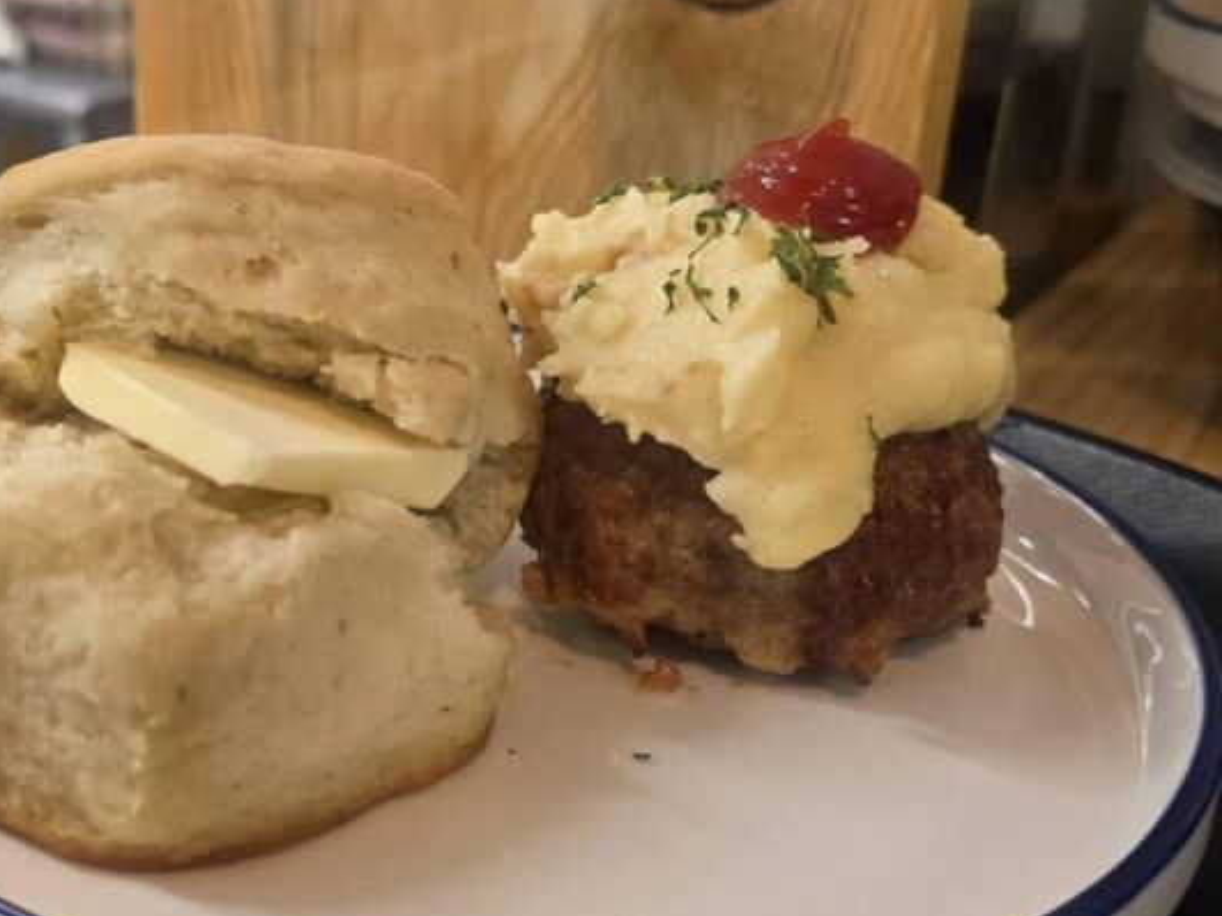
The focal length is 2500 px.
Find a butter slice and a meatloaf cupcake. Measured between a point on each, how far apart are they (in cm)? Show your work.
Butter slice: at (256, 426), depth ~ 30.9 cm
Meatloaf cupcake: at (767, 408), depth ~ 33.2 cm
Difference across the image ~ 6.6 cm
Depth difference = 33.2 - 30.9 = 2.3 cm
Total distance = sqrt(difference across the image**2 + depth difference**2) = sqrt(6.6**2 + 2.3**2) = 7.0 cm
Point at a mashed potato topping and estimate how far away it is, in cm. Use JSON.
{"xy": [767, 348], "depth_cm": 33.1}
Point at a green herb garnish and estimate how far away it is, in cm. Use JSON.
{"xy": [808, 270], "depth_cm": 34.0}
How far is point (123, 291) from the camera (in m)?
0.314
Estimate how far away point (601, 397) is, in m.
0.345
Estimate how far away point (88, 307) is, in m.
0.317
